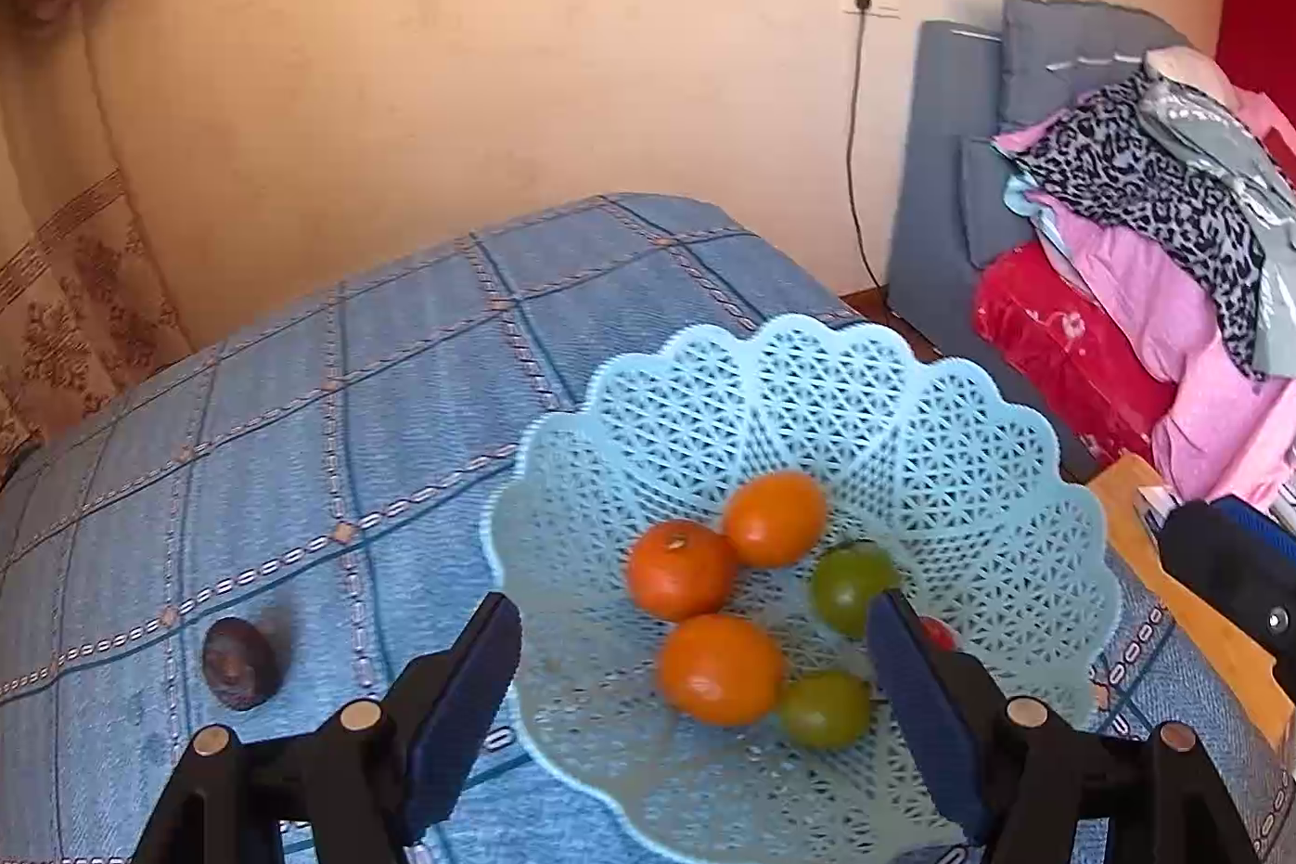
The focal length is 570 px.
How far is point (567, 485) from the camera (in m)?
0.216
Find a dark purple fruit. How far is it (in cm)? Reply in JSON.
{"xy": [243, 675], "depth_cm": 17.2}
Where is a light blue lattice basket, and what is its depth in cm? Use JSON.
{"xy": [933, 469], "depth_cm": 23.3}
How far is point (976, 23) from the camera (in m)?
1.074
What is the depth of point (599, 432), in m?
0.230
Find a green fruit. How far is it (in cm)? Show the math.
Position in the image: (851, 573)
Edges: (824, 622), (877, 546)
Size in pixels = √((877 - 824)² + (622 - 546)²) = 93 px
Physical size ≈ 3.3 cm
Depth = focal length · physical size / size in pixels = 570 · 3.3 / 93 = 20.2 cm
